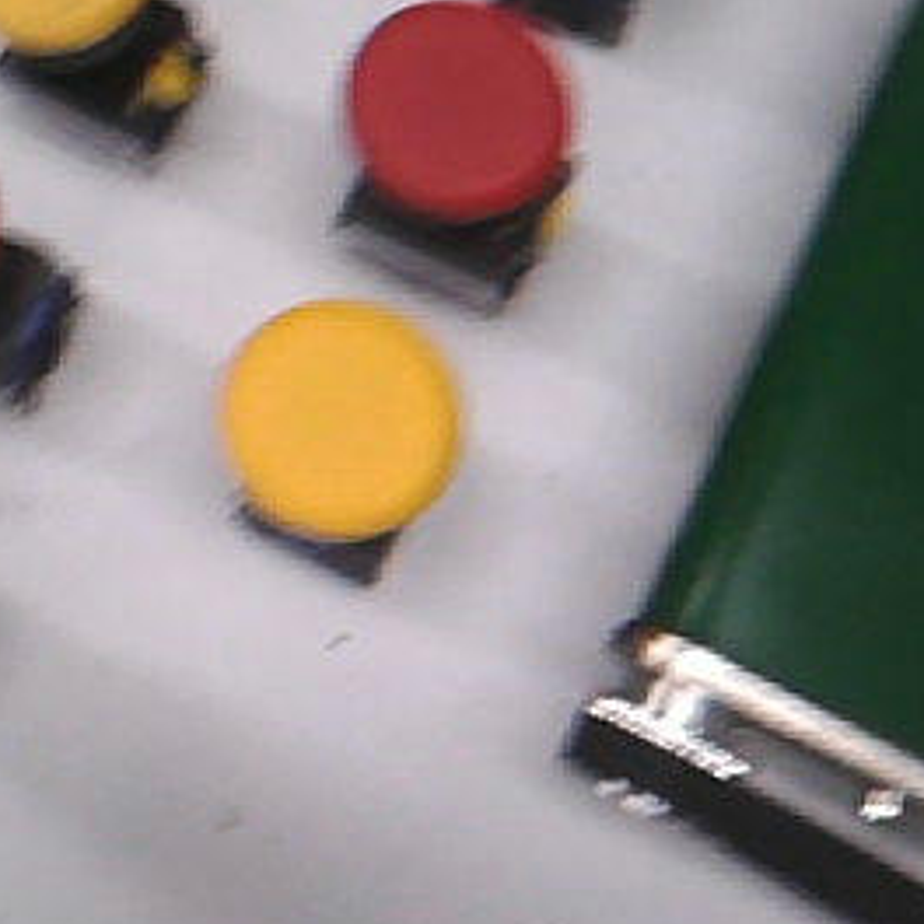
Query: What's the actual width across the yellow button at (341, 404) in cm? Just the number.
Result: 3.6
